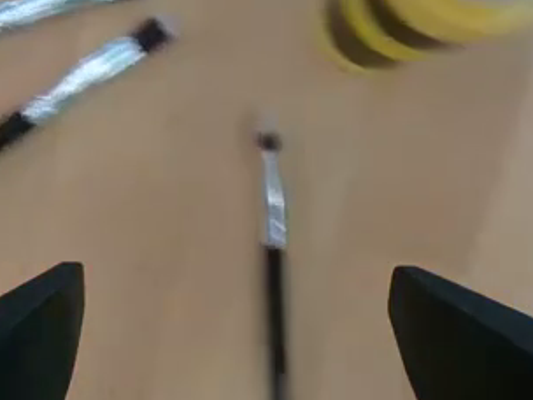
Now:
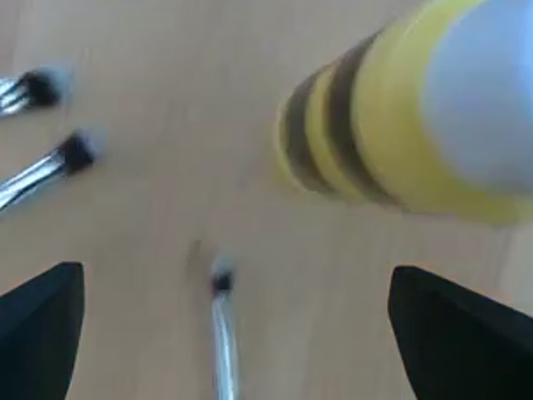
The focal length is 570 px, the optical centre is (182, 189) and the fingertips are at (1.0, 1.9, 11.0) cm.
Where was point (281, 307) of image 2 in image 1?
[321, 164]
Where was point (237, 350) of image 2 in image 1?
[284, 200]
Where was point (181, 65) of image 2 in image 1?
out of view
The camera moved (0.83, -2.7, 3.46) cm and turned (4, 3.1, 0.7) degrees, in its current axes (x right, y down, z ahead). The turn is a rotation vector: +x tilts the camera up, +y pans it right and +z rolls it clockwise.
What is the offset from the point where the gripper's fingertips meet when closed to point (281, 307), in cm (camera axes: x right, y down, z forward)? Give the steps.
Match in image 1: (321, 164)
Lens distortion: small
Corrected for the turn = (321, 164) rotated by (-4, -3.1, -0.7) degrees = (289, 202)
Disparity in y = 202 - 307 = -105 px
Pixels from centre = 202 - 189 = 13 px
Depth = (focal length * move down - pixels from centre * move ahead) / disparity = (570 * (-2.7) - 13 * 3.46) / (-105) = (-1539 - 44.98) / (-105) = -1583.98 / (-105) = 15.1 cm
Right of the camera = (x - centre x) * depth / focal length = (281 - 182) * 15.1 / 570 = 2.6 cm
Down from the camera = (y - centre y) * depth / focal length = (307 - 189) * 15.1 / 570 = 3.1 cm
From the fingertips = (right, down, depth) - fingertips = (2.6, 3.1, 15.1) - (1.0, 1.9, 11.0) = (1.6, 1.2, 4.1) cm
Is that point where the fingertips would close? no
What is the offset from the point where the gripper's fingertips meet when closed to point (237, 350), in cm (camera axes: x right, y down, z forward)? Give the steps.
Match in image 1: (284, 200)
Lens distortion: small
Corrected for the turn = (284, 200) rotated by (-4, -3.1, -0.7) degrees = (253, 239)
Disparity in y = 239 - 350 = -111 px
Pixels from centre = 239 - 189 = 50 px
Depth = (focal length * move down - pixels from centre * move ahead) / disparity = (570 * (-2.7) - 50 * 3.46) / (-111) = (-1539 - 173) / (-111) = -1712 / (-111) = 15.4 cm
Right of the camera = (x - centre x) * depth / focal length = (237 - 182) * 15.4 / 570 = 1.5 cm
Down from the camera = (y - centre y) * depth / focal length = (350 - 189) * 15.4 / 570 = 4.3 cm
From the fingertips = (right, down, depth) - fingertips = (1.5, 4.3, 15.4) - (1.0, 1.9, 11.0) = (0.5, 2.4, 4.4) cm
Is that point where the fingertips would close? no
